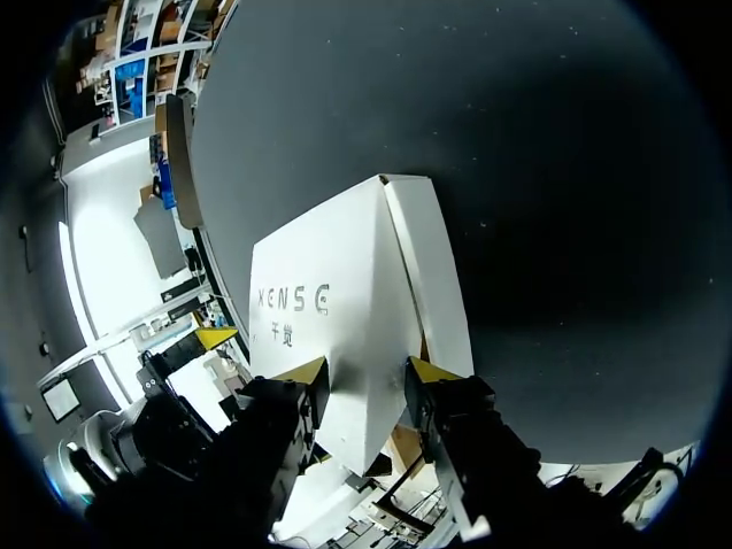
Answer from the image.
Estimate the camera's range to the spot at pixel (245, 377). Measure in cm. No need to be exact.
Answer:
234 cm.
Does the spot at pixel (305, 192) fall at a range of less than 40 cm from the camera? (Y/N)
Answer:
Y.
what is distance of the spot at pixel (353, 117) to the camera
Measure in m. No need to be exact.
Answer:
0.14 m.
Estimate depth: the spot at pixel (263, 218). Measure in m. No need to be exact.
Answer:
0.29 m.
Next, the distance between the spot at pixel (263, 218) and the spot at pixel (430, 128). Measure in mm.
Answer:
243 mm.
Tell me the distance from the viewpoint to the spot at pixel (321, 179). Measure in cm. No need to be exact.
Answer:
19 cm.
